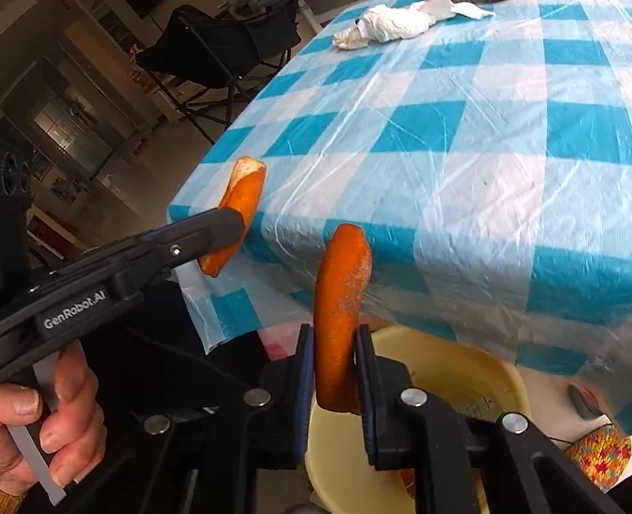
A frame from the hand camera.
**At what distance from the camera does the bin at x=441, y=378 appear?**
~39.9 cm.

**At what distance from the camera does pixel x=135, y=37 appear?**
~227.6 cm.

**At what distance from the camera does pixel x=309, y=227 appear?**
~18.8 cm.

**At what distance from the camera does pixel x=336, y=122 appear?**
~24.3 cm.

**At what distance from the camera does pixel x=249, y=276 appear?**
~33.8 cm.

